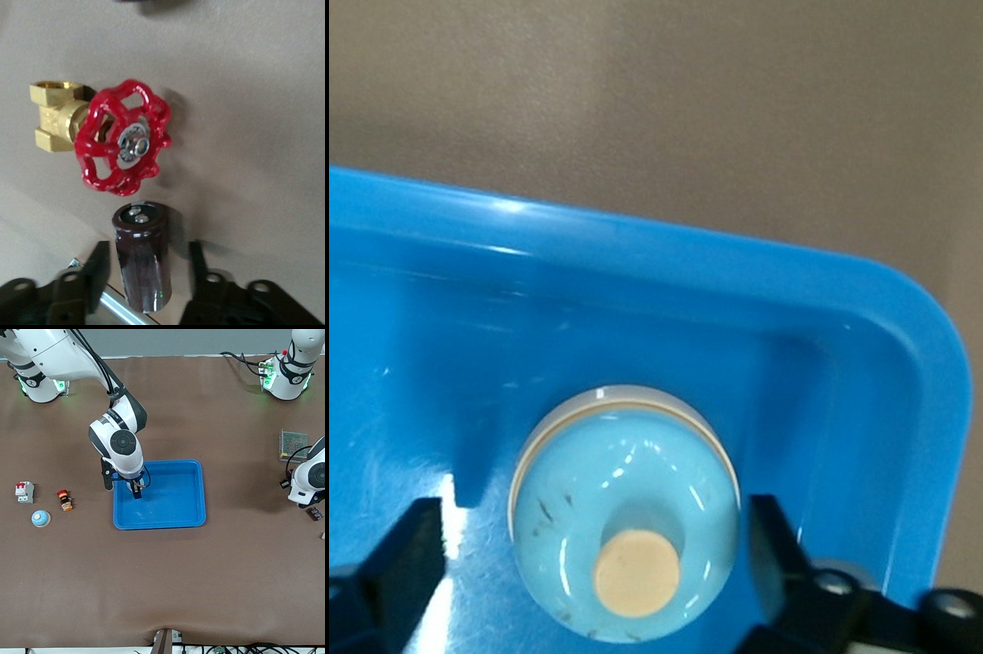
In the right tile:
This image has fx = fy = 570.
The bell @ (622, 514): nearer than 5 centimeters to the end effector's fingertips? yep
